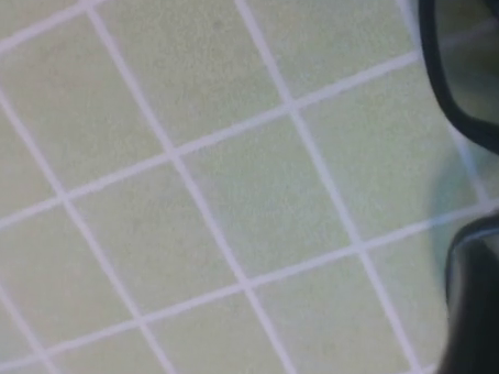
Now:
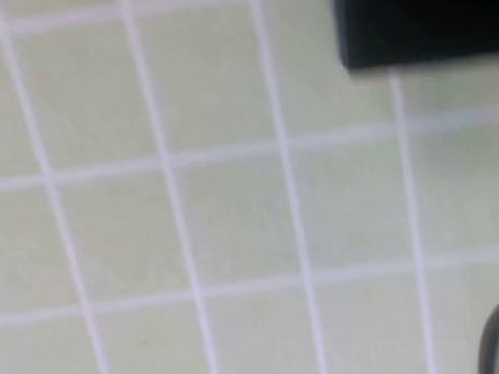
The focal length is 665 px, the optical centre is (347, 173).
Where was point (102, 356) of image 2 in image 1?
[103, 250]
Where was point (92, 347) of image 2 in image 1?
[89, 241]
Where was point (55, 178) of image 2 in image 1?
out of view
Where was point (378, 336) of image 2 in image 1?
[390, 152]
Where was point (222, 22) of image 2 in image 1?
out of view
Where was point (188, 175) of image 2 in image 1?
[107, 11]
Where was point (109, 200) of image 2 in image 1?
[39, 67]
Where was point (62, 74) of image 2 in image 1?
out of view
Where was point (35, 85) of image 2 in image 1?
out of view
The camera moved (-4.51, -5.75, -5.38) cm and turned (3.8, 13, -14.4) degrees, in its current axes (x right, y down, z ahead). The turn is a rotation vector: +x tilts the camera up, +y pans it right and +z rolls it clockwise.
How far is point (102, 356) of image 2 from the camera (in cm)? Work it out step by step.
In image 1: (103, 250)
Lens distortion: small
Corrected for the turn = (103, 250) rotated by (-3.8, -13, 14.4) degrees = (-108, 215)
Shift in x = -108 - 102 = -210 px
Pixels from centre = -108 - 347 = -455 px
Depth = (focal length * move right - pixels from centre * move ahead) / shift = (665 * (-4.51) - (-455) * (-5.38)) / (-210) = (-2999.15 - 2447.9) / (-210) = -5447.05 / (-210) = 25.9 cm
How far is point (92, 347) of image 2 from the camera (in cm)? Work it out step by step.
In image 1: (89, 241)
Lens distortion: small
Corrected for the turn = (89, 241) rotated by (-3.8, -13, 14.4) degrees = (-122, 201)
Shift in x = -122 - 92 = -214 px
Pixels from centre = -122 - 347 = -469 px
Depth = (focal length * move right - pixels from centre * move ahead) / shift = (665 * (-4.51) - (-469) * (-5.38)) / (-214) = (-2999.15 - 2523.22) / (-214) = -5522.37 / (-214) = 25.8 cm
